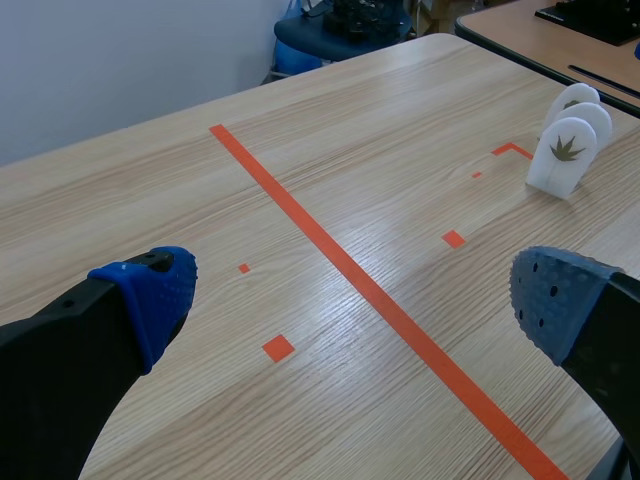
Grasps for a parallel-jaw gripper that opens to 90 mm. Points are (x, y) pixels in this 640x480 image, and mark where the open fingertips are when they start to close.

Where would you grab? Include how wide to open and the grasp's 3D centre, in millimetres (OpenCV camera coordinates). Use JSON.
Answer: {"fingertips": [[544, 119], [607, 157]], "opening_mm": 81, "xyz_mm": [278, -122, 432]}

